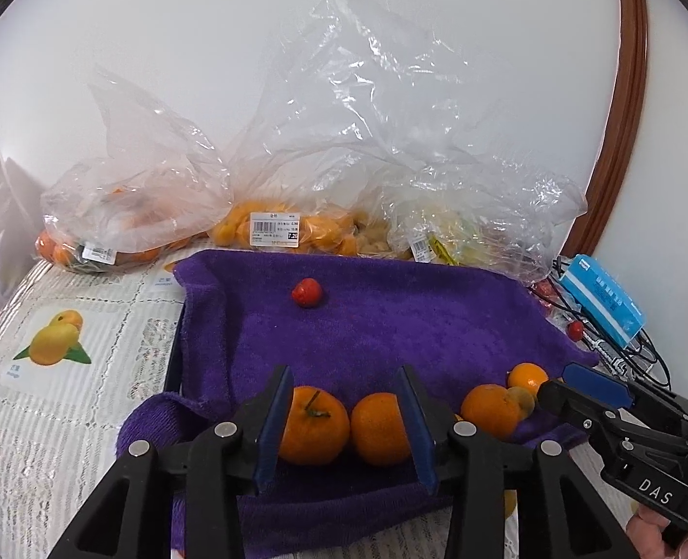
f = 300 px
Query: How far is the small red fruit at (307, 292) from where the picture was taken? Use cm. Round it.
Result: The depth is 25 cm.
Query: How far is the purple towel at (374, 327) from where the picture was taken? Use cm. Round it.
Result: The depth is 25 cm.
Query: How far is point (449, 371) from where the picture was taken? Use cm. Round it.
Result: The depth is 22 cm.
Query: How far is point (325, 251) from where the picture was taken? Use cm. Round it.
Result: The depth is 32 cm.
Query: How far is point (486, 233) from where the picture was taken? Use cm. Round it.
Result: The depth is 30 cm.
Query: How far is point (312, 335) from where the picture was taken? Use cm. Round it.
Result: The depth is 23 cm.
